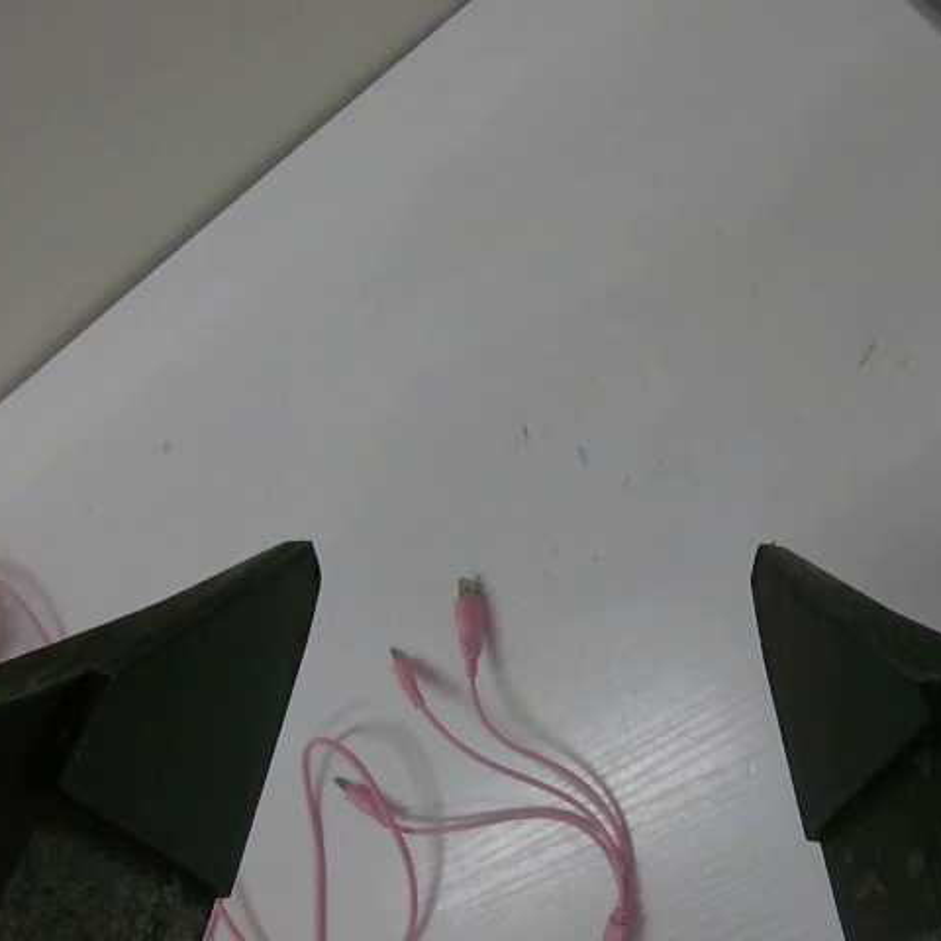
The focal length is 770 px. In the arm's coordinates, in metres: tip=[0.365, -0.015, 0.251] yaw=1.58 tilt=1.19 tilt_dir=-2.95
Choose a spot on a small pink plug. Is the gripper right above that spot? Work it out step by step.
Small pink plug: pixel (471, 598)
Spot straight below the gripper: (764, 637)
Offset right in the picture ≈ -0.150 m
Offset up in the picture ≈ 0.022 m
Picture right, in the arm's axes = (cos(yaw), sin(yaw)) = (cos(1.58), sin(1.58)) = (-0.009, 1.000)
Picture up, in the arm's axes = (-sin(yaw), cos(yaw)) = (-1.000, -0.009)
Move = offset right * picture right + offset up * picture up = -0.150 * (-0.009, 1.000) + 0.022 * (-1.000, -0.009) = (-0.021, -0.150) m
Target = tip + move = (0.365, -0.015) + (-0.021, -0.150) = (0.344, -0.165) m
Length of the move = sqrt((-0.021)^2 + (-0.150)^2) = 0.151 m
Lined up (within 0.02 m)? 0.151 >= 0.02, so no
